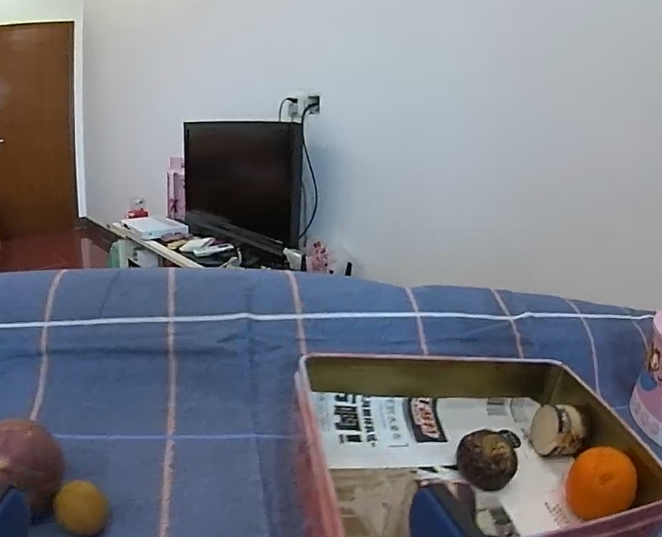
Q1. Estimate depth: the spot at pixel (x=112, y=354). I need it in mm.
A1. Roughly 279 mm.

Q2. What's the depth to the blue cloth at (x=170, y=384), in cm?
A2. Roughly 27.8 cm.

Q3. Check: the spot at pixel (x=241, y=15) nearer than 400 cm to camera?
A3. Yes.

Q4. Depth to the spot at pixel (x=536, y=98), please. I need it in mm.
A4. Roughly 1066 mm.

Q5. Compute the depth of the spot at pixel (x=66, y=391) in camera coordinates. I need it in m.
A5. Roughly 0.255 m.

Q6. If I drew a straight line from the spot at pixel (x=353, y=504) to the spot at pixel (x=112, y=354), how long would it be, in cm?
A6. Roughly 18.5 cm.

